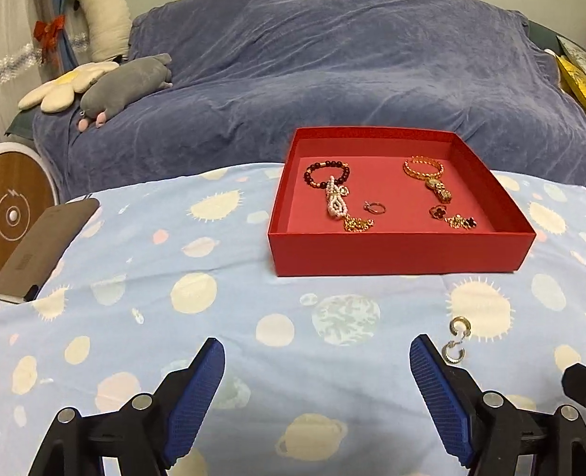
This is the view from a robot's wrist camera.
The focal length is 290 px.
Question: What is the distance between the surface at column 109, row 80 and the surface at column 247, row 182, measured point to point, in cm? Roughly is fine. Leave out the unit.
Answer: 95

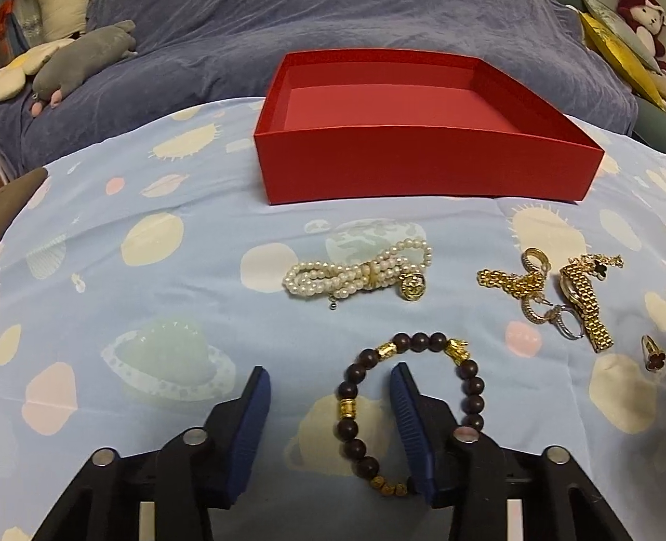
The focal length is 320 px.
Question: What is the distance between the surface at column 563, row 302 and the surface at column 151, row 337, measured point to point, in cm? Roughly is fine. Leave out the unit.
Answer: 21

